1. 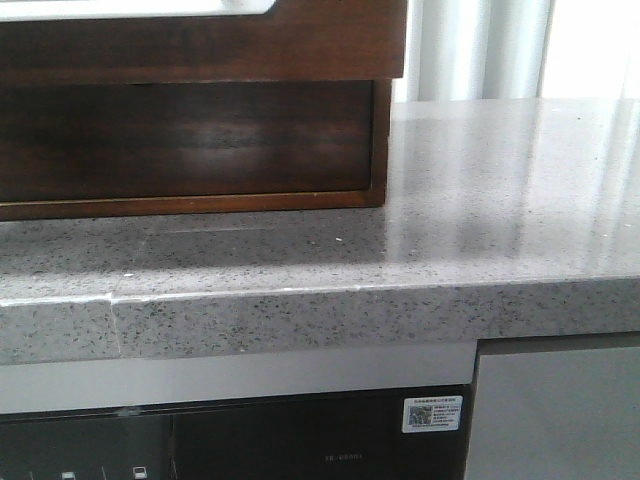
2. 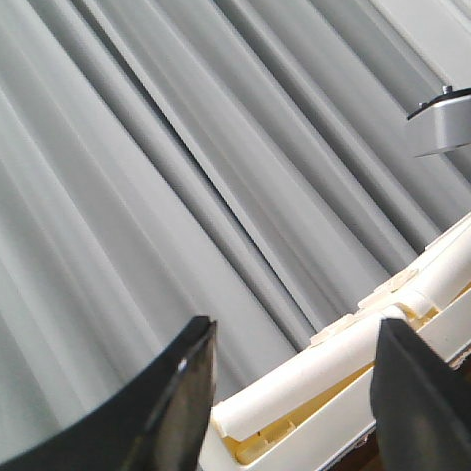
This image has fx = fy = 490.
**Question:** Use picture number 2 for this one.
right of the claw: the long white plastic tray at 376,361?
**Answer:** yes

